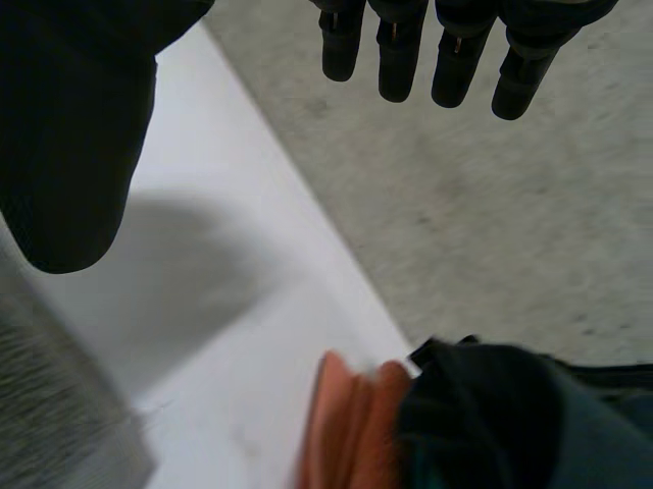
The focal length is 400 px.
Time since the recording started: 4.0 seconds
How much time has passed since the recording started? 4.0 seconds
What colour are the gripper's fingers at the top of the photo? Black
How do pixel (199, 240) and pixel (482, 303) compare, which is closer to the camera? pixel (199, 240)
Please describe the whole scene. Dark robot fingers hang in from the top and left edges, above a smooth white surface beside a mottled grey one. At the bottom there is a blurry orange item next to dark, fabric-like material. A soft shadow falls across the white surface.
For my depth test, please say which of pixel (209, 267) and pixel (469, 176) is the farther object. pixel (469, 176)
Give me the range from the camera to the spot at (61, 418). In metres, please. approx. 0.122 m
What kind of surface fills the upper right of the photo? A mottled grey surface, like a floor
